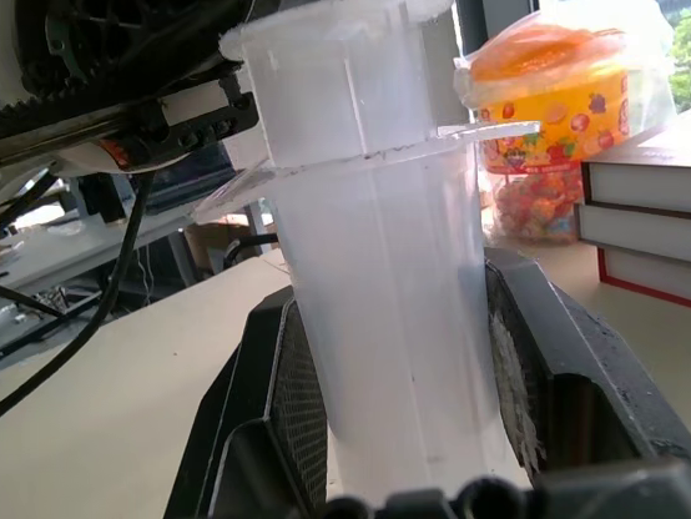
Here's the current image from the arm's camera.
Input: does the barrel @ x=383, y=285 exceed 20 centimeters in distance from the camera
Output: no
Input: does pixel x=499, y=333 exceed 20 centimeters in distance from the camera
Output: no
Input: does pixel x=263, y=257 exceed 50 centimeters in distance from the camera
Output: yes
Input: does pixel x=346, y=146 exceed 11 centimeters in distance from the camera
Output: no
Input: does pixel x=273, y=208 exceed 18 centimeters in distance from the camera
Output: no
